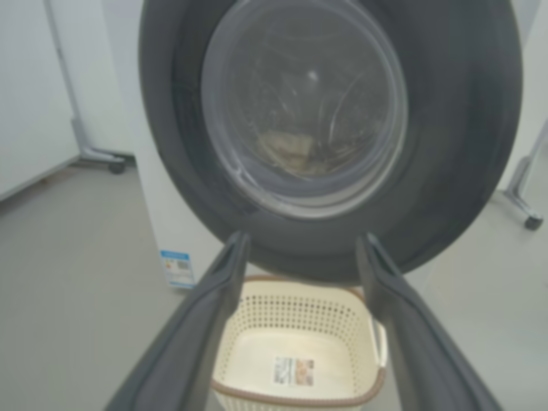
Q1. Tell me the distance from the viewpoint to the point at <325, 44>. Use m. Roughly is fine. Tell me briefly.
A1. 0.39 m.

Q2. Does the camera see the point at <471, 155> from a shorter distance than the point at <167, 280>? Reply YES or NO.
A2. YES

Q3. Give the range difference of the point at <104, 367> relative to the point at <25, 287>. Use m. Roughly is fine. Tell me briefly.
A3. -0.18 m.

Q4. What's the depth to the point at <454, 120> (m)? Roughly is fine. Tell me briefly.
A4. The camera is 0.24 m from the point at <454, 120>.

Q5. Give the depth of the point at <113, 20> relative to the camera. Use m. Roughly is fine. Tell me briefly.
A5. I'd say 0.40 m.

